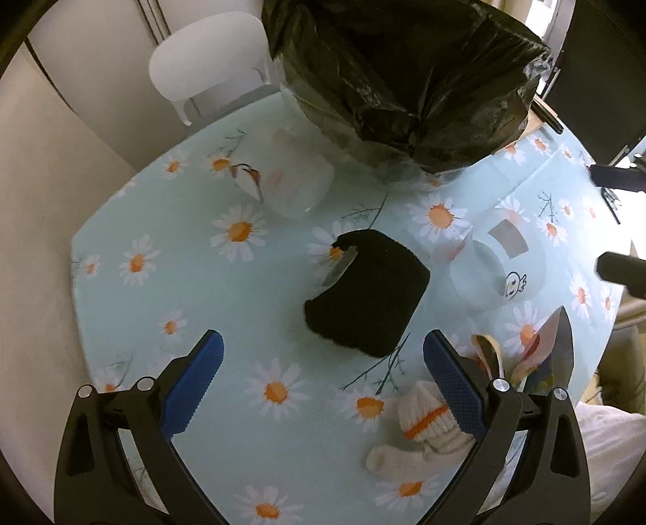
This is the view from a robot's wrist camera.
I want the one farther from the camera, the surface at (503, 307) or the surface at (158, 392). the surface at (503, 307)
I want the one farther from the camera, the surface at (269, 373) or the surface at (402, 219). the surface at (402, 219)
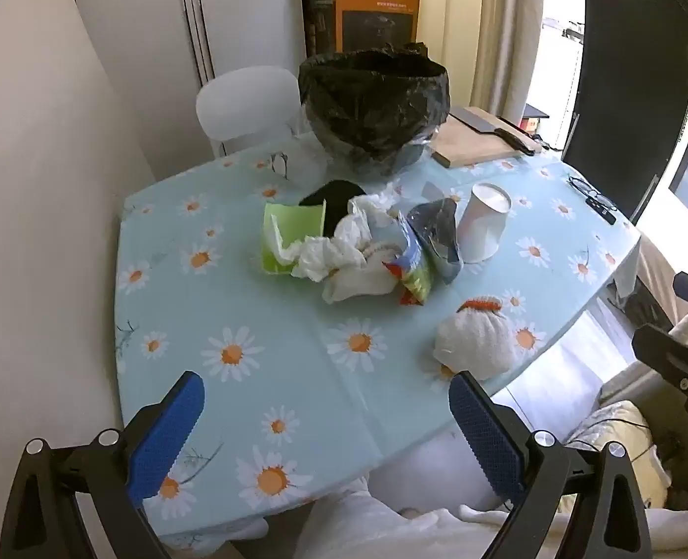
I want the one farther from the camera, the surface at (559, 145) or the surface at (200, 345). the surface at (559, 145)
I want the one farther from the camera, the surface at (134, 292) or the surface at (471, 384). the surface at (134, 292)
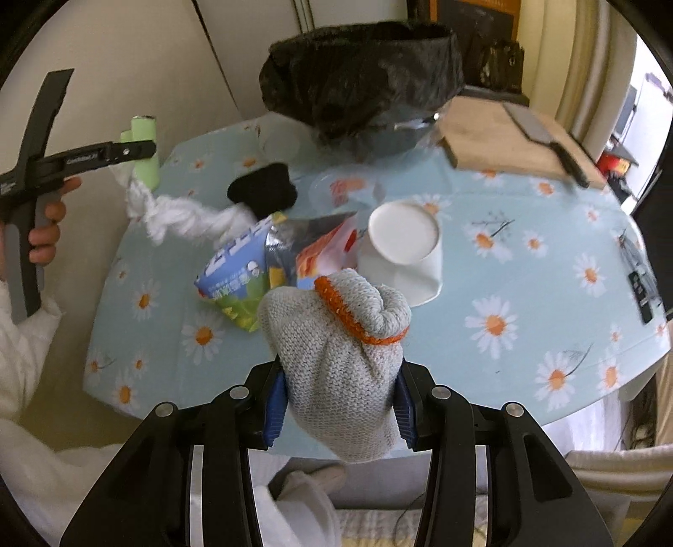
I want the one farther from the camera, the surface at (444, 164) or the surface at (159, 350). the surface at (444, 164)
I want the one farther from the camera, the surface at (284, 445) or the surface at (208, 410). the surface at (284, 445)
